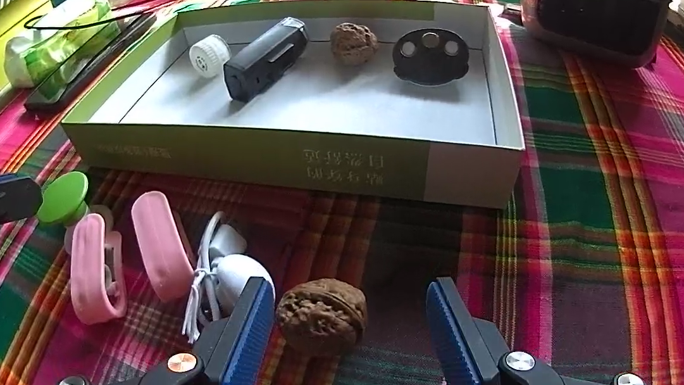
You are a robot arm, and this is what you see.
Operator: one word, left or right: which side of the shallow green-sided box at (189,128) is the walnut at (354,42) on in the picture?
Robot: right
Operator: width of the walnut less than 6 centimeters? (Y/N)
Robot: Y
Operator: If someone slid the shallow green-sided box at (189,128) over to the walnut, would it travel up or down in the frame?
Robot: up
